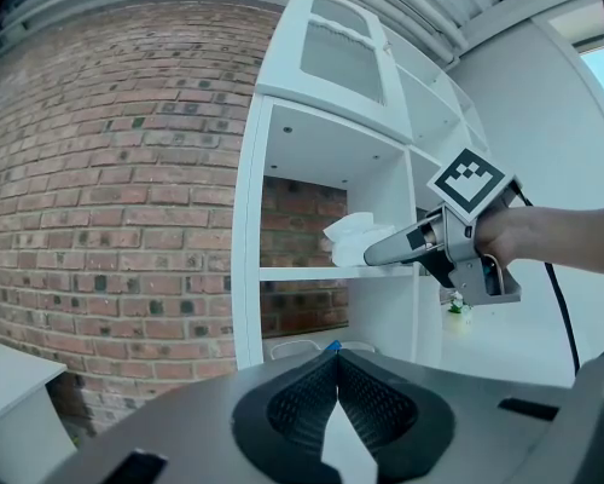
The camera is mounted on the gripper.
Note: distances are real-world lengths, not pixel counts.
A straight line from point <276, 102> to point <315, 186> would be 359 mm long.
Measured in 3D, the distance from point <464, 358> to point <295, 235> is 601 mm.
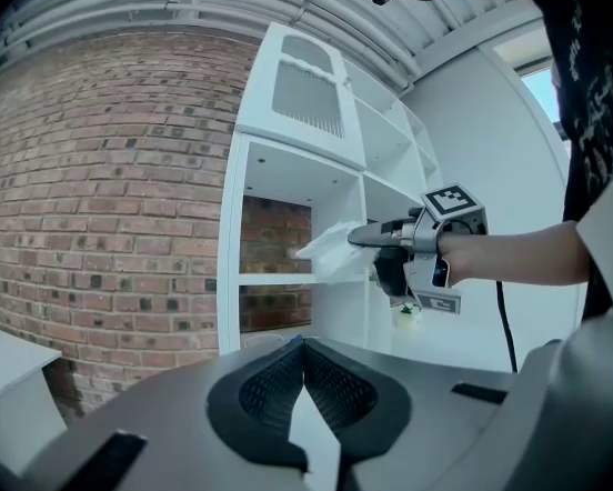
A straight line from point <389, 347> to point <402, 159> would be 767 mm long.
Measured in 3D, the distance from point <209, 230> to point <243, 168> is 317 mm.
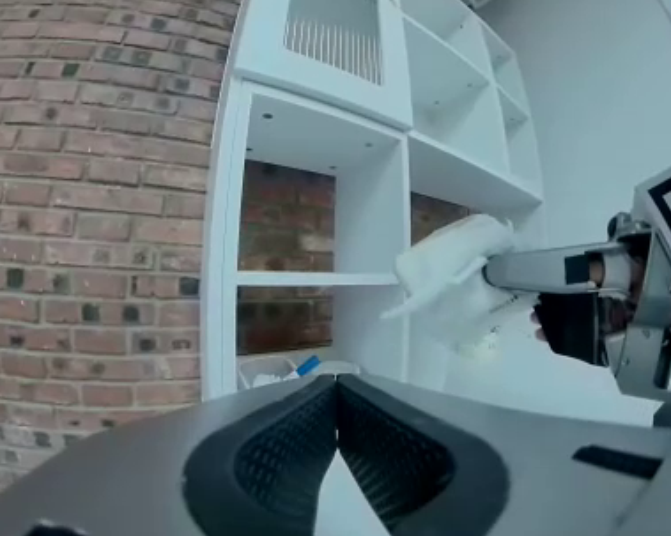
A straight line from point <208, 368> to point <225, 349> would be 32 mm long.
Measured in 3D, the distance from point <491, 269> to point <372, 335> is 326 mm.
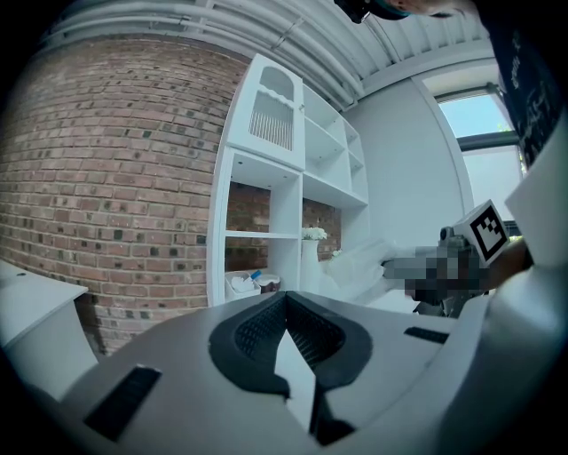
A straight line from point <343, 219> to point <328, 144> would be 612 mm long.
Measured in 3D, the distance from point <170, 167> to point <300, 222> is 625 mm.
